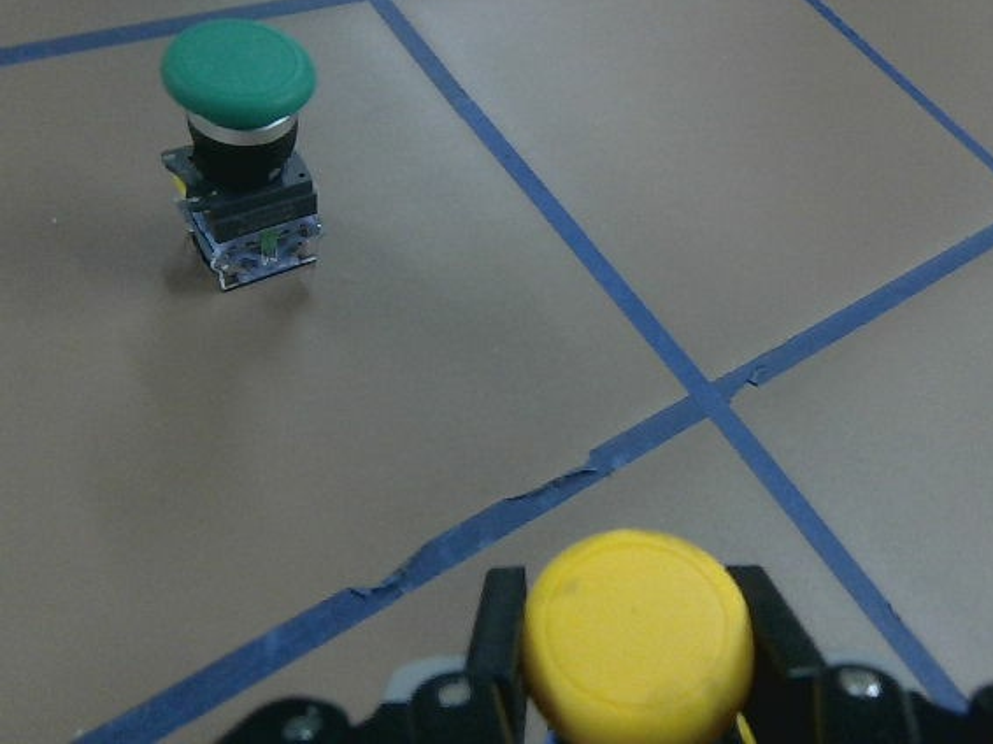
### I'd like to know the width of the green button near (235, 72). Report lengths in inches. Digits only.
1.4

